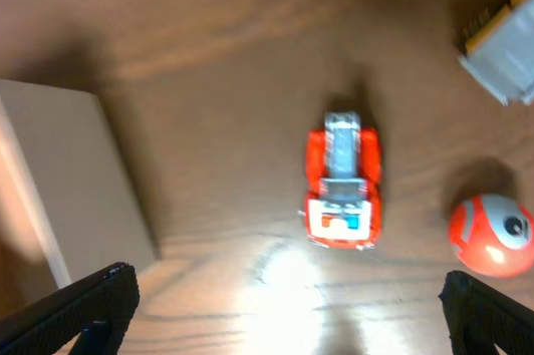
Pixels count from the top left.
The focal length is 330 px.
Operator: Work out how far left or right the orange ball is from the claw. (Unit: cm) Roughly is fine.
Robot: right by 14 cm
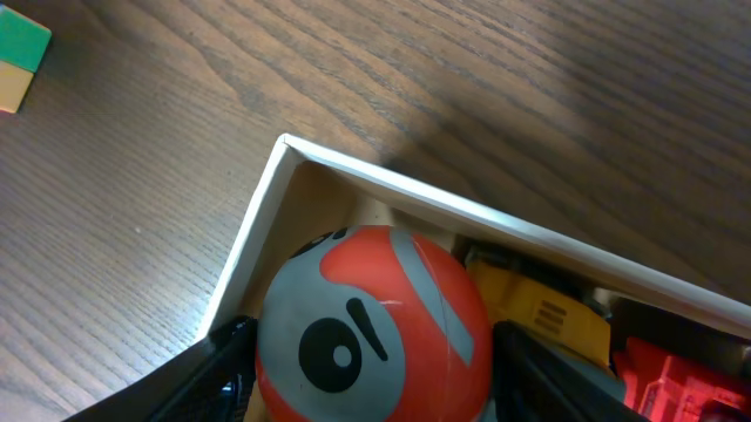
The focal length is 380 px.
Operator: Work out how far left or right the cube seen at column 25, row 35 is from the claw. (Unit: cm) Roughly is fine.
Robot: left by 18 cm
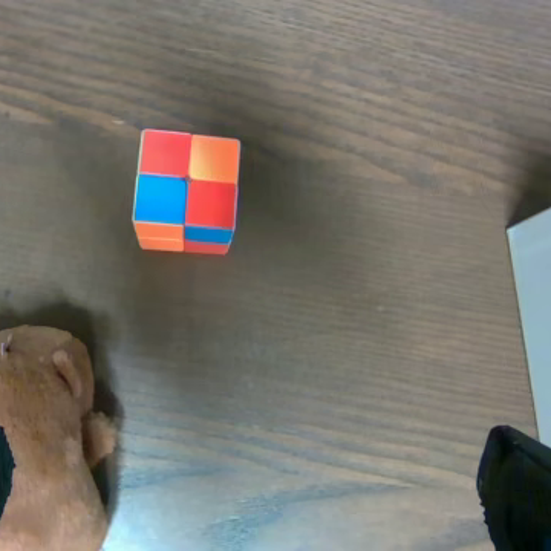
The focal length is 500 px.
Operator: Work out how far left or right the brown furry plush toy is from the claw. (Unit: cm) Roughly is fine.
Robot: left by 9 cm
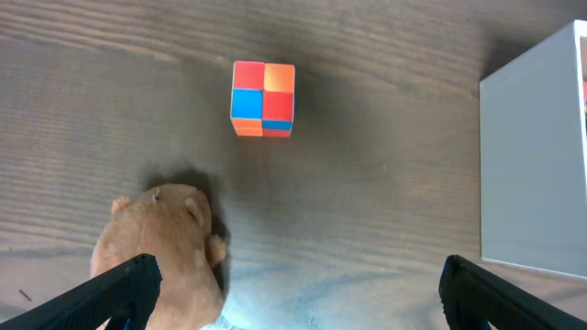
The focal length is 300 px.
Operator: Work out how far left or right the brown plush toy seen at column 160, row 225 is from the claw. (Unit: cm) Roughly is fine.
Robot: left by 9 cm
